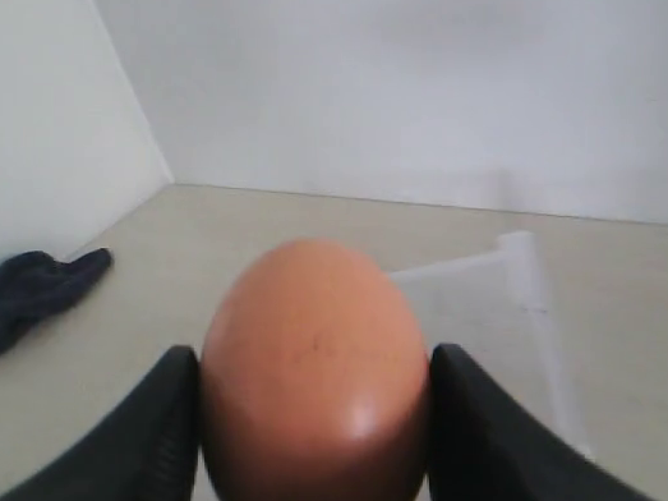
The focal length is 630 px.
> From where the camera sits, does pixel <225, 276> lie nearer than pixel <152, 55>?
yes
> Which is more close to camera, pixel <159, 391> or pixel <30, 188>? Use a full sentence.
Between pixel <30, 188> and pixel <159, 391>, the nearer to the camera turns out to be pixel <159, 391>.
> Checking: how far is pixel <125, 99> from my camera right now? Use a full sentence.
Relative to the camera, pixel <125, 99> sits at a depth of 0.835 meters.
